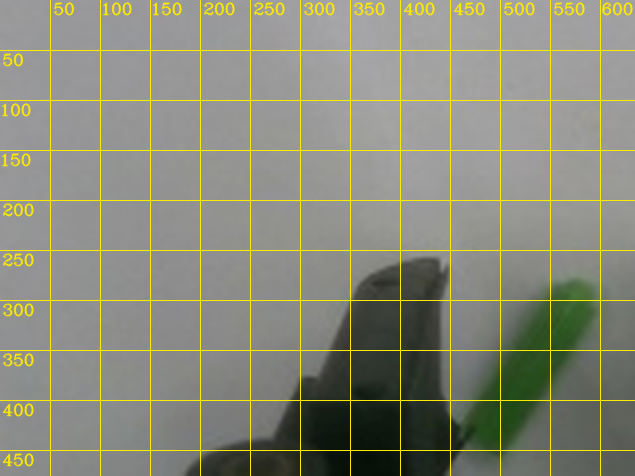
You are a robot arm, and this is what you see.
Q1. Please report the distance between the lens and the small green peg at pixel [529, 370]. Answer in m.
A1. About 0.108 metres.

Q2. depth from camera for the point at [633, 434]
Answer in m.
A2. About 0.109 metres.

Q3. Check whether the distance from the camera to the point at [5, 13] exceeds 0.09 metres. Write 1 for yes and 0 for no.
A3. 1

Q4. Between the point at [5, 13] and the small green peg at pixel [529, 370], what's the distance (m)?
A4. About 0.089 metres.

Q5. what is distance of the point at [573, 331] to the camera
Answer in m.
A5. About 0.109 metres.

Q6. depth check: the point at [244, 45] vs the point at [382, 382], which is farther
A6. The point at [244, 45].

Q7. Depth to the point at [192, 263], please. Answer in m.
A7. About 0.125 metres.

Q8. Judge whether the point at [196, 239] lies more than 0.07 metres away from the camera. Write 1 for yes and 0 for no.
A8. 1

